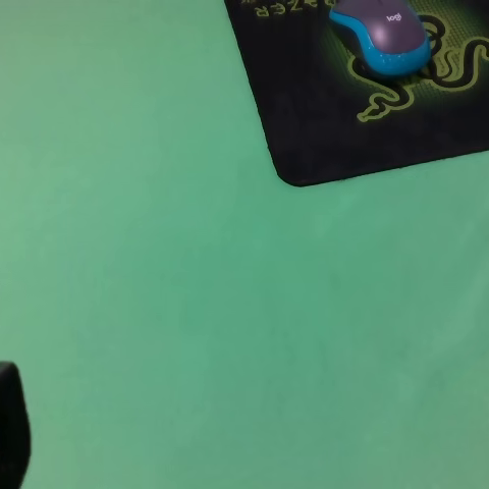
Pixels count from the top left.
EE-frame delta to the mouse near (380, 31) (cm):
right 9; up 4; forward 40
